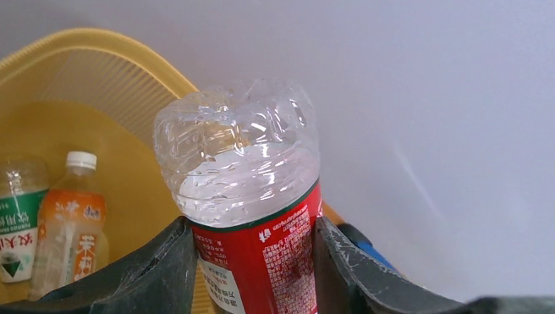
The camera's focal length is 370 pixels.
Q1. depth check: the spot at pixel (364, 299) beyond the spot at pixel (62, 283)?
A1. No.

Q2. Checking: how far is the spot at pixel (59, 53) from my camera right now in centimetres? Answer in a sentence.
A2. In camera coordinates, the spot at pixel (59, 53) has a depth of 26.8 cm.

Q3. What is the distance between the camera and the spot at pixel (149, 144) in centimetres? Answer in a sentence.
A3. Along the camera's viewing axis, the spot at pixel (149, 144) is 39.3 cm out.

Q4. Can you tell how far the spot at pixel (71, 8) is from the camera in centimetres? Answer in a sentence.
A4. From where the picture was taken, the spot at pixel (71, 8) is about 35.8 cm away.

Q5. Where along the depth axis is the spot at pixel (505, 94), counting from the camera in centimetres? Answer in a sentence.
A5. From where the picture was taken, the spot at pixel (505, 94) is about 34.8 cm away.

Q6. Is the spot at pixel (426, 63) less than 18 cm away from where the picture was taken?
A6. No.

